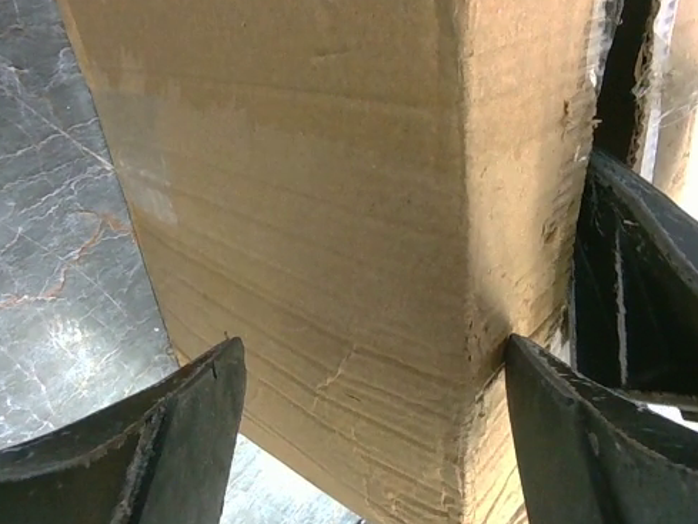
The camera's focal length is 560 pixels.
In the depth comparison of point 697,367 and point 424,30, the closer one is point 424,30.
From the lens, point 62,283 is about 227 millimeters away.
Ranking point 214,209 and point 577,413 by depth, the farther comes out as point 214,209.
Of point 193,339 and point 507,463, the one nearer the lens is point 507,463.
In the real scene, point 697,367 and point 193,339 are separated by 190 millimeters, point to point.
